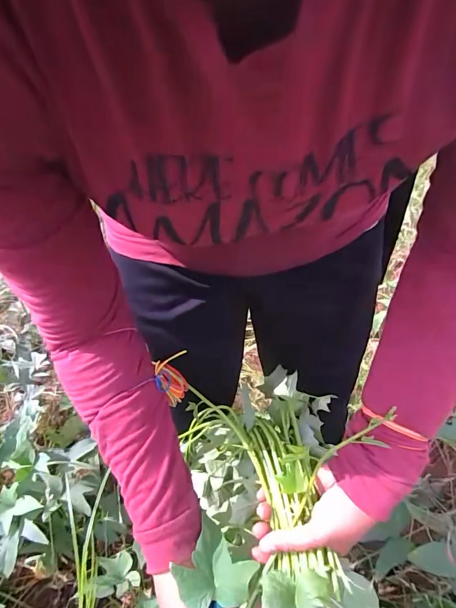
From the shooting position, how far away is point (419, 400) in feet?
1.06

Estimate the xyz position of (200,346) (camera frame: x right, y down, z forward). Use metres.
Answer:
(-0.042, 0.066, 0.529)

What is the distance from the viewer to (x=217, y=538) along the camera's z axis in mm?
341

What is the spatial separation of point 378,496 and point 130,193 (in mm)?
336

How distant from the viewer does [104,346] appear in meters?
0.34

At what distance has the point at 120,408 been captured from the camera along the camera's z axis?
13.34 inches

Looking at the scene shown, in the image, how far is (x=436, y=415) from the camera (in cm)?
31.8

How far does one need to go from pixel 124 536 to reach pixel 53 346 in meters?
0.60

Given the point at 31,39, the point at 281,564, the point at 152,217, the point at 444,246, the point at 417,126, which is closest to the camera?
the point at 31,39

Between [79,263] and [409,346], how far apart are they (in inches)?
11.61

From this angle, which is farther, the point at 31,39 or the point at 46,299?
the point at 46,299

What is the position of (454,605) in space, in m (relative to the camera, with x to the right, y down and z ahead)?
(0.350, 0.469, 0.526)

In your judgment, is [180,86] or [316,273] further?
[316,273]

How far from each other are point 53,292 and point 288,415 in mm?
320

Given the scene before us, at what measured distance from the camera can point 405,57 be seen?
0.20m

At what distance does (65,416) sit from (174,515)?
2.691ft

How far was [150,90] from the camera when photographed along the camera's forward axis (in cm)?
19.7

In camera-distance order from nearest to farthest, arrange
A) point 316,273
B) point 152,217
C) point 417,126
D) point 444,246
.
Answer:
point 417,126 < point 152,217 < point 444,246 < point 316,273

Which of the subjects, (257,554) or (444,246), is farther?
(257,554)

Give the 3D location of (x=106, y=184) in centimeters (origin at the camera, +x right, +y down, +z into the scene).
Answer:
(-7.8, -7.2, 24.3)

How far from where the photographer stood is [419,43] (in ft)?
0.63

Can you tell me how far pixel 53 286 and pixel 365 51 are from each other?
9.84 inches

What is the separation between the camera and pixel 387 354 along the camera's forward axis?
354mm
